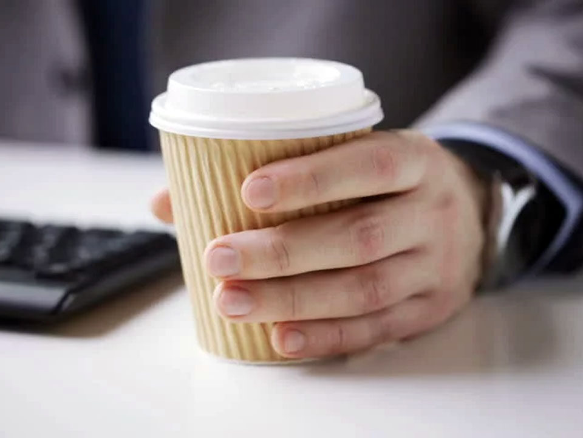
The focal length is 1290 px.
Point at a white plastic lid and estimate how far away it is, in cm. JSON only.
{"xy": [265, 100], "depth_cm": 47.5}
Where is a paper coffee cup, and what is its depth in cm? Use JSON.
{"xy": [237, 145], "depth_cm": 47.8}
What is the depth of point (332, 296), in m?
0.509
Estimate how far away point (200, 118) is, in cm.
47.6
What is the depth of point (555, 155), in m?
0.601
